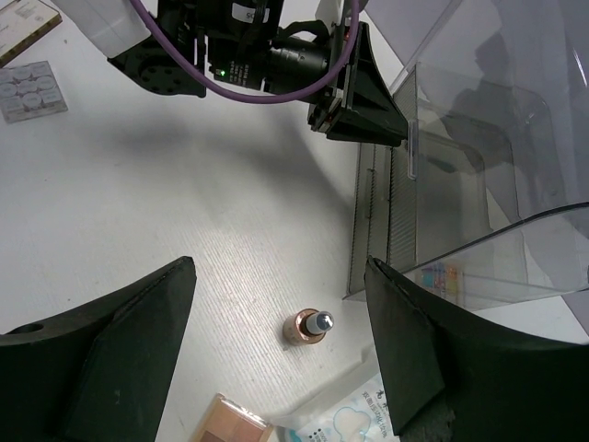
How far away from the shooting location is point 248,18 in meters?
0.286

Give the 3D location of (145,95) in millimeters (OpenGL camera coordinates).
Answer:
(-201, 176, -482)

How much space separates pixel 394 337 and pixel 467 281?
0.253 meters

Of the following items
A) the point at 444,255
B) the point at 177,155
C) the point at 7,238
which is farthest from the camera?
the point at 177,155

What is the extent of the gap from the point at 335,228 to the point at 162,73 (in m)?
0.276

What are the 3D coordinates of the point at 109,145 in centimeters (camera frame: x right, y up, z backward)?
(-23.1, 10.0, -44.4)

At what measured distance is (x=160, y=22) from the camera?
293 millimetres

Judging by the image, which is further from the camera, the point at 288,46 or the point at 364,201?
the point at 364,201

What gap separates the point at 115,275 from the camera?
0.394 meters

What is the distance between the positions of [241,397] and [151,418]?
11.97 inches

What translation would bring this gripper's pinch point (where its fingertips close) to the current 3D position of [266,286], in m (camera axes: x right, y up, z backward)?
(-0.028, -0.056, -0.283)

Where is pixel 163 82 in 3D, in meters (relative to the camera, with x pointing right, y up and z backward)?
(-0.121, 0.133, -0.330)

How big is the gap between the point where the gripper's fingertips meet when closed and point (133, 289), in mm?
60

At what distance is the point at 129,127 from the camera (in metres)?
0.459

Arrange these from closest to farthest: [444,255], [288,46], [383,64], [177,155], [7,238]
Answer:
[444,255] < [288,46] < [7,238] < [177,155] < [383,64]

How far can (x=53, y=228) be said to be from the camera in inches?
15.52

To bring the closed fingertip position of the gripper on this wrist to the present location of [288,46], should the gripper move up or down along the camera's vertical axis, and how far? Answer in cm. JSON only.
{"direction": "up", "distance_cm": 18.0}

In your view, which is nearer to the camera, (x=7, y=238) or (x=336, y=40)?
(x=336, y=40)

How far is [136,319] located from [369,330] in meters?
0.389

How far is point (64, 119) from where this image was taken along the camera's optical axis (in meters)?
0.441

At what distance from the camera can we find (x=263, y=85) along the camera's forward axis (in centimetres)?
35.0

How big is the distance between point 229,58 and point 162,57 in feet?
0.193

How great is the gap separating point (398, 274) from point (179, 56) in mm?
265

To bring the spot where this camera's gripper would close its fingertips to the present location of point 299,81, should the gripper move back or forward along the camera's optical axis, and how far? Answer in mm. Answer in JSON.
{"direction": "forward", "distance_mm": 192}

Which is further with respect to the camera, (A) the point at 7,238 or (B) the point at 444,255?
(A) the point at 7,238

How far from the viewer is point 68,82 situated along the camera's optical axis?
459mm

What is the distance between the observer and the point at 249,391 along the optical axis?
387mm
